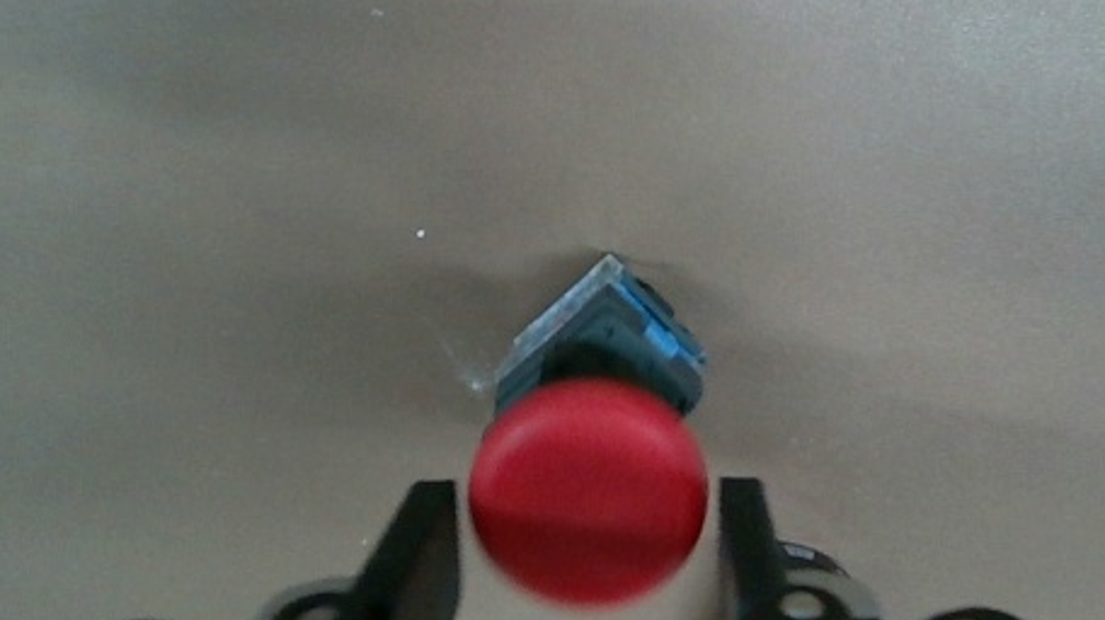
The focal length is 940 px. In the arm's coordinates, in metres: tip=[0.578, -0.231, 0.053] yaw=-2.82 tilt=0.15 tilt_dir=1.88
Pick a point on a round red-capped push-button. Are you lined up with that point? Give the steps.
Round red-capped push-button: pixel (587, 488)
Going straight down, the gripper lands at: (588, 532)
Gap right in the image ≈ 0.002 m
Gap up in the image ≈ 0.018 m
Image right, in the arm's axes = (cos(yaw), sin(yaw)) = (cos(-2.82), sin(-2.82)) = (-0.949, -0.316)
Image up, in the arm's axes = (-sin(yaw), cos(yaw)) = (0.316, -0.949)
Move = gap right × image right + gap up × image up = 0.002 × (-0.949, -0.316) + 0.018 × (0.316, -0.949) = (0.004, -0.018) m
Goal = tip + move = (0.578, -0.231) + (0.004, -0.018) = (0.582, -0.249) m
Distance to move = √(0.004² + (-0.018)²) = 0.018 m
Lined up (within 0.02 m)? 0.018 < 0.02, so yes
